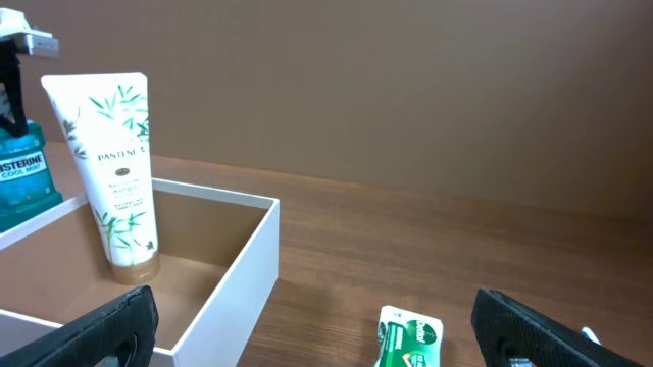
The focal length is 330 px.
<question>Suppose the white Pantene tube gets flicked horizontally so it crosses the whole picture before leaving. Does it go left or right?
A) left
B) right</question>
<answer>B</answer>
<question>If this image were rotated 180 degrees, which side of the gripper would the white Pantene tube be on, left or right?
A) left
B) right</question>
<answer>B</answer>
